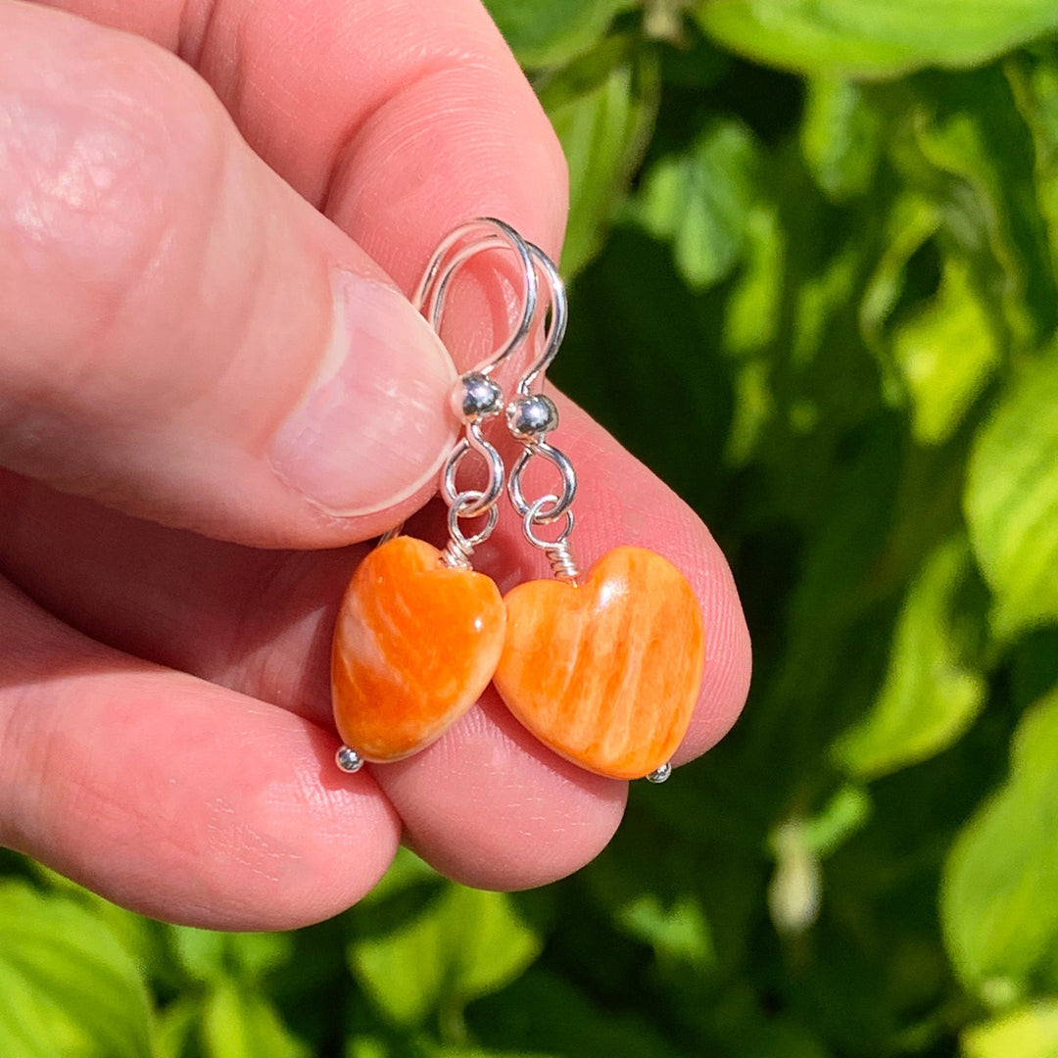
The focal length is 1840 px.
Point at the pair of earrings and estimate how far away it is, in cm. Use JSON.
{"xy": [530, 634], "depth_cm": 12.7}
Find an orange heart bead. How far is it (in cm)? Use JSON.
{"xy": [605, 661], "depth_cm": 12.6}
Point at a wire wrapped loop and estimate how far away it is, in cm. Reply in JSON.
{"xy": [555, 545], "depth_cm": 12.9}
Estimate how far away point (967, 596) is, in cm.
15.7
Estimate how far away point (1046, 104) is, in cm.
16.6
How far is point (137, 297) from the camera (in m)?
0.106
